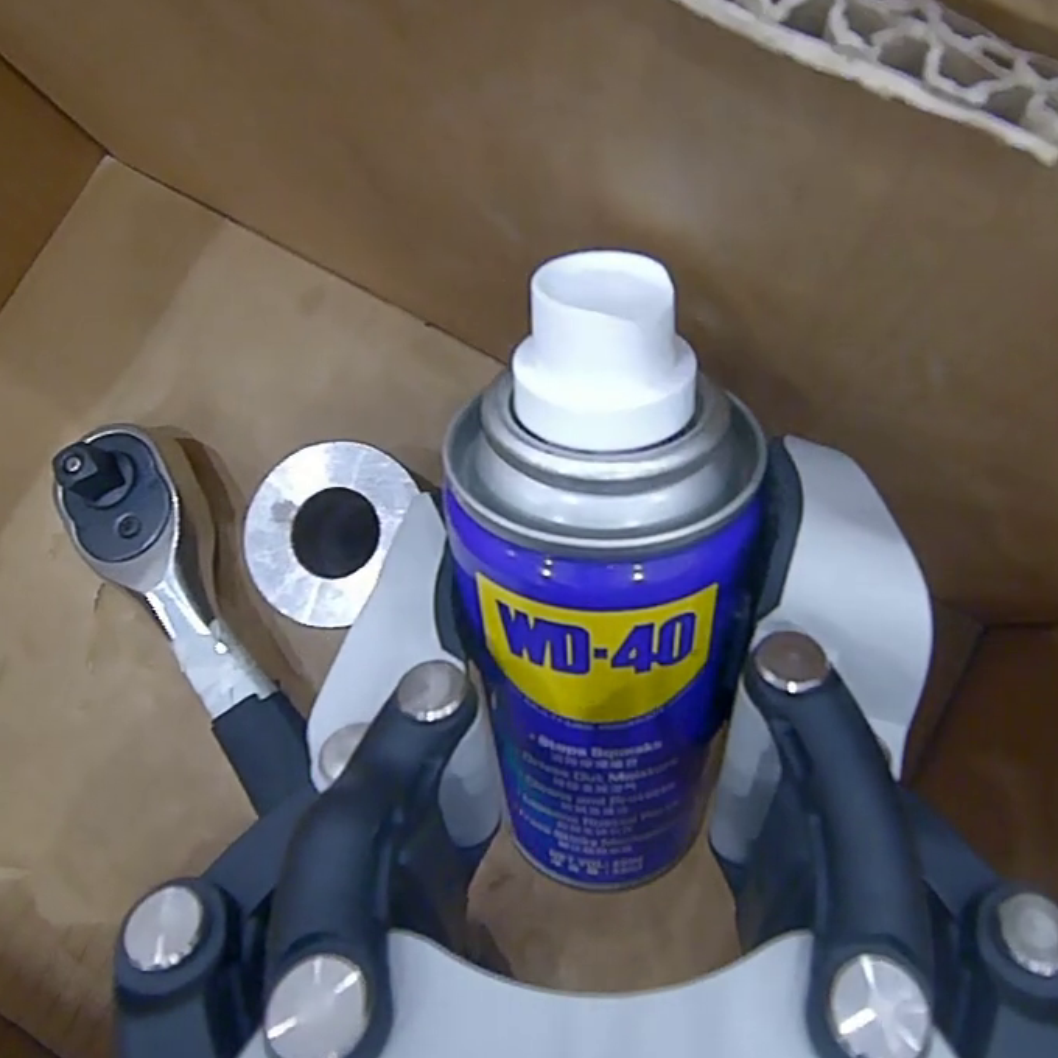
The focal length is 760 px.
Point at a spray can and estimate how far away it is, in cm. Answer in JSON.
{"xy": [604, 481], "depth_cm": 8.4}
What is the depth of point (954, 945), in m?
0.070
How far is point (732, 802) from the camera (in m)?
0.089
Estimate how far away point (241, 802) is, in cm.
19.1
